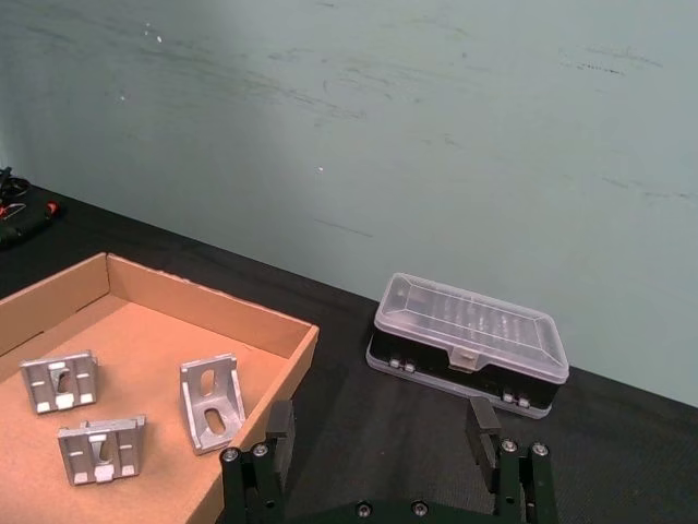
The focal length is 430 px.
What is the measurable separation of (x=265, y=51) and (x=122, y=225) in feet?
1.17

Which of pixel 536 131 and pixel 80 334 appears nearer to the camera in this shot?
pixel 80 334

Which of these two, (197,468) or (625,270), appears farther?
(625,270)

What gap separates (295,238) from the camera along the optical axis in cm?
78.0

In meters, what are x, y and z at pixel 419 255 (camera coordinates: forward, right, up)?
(0.714, 0.118, 0.012)

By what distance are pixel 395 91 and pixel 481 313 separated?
0.39 metres

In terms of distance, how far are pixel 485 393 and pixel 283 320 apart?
0.17 meters

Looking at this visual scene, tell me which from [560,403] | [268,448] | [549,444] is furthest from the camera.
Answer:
[560,403]

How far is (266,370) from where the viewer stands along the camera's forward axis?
334 mm

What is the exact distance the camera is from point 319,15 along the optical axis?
617 millimetres

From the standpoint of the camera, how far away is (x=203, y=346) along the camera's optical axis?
0.34 metres

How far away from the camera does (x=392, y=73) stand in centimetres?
61.5

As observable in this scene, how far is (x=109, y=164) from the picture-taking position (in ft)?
2.81

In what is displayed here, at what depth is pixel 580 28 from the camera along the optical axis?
523mm

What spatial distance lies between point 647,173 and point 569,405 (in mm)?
367

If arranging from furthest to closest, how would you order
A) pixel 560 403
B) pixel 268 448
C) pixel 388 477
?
pixel 560 403 → pixel 388 477 → pixel 268 448

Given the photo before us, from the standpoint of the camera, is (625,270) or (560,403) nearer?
(560,403)

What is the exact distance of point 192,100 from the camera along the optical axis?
737 millimetres

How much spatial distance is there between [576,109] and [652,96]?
0.276ft

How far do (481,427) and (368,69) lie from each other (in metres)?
0.59

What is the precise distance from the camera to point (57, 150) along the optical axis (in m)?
0.89

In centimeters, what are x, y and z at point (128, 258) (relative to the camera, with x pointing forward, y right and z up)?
(43.7, -22.5, 0.5)

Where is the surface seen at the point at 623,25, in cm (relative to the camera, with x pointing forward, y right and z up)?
(50.8, 32.8, 28.4)
